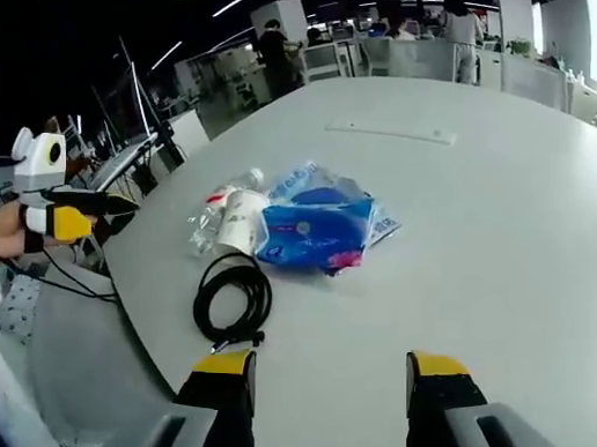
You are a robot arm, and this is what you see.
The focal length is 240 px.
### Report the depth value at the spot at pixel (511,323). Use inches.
5.9 inches

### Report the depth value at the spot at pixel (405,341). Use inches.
7.2 inches

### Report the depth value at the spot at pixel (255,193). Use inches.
12.5 inches

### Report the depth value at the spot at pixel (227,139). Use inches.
29.7 inches

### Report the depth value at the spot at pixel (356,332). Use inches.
8.1 inches

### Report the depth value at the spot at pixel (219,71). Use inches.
163.8 inches

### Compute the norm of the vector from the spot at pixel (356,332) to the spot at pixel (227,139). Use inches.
28.7 inches

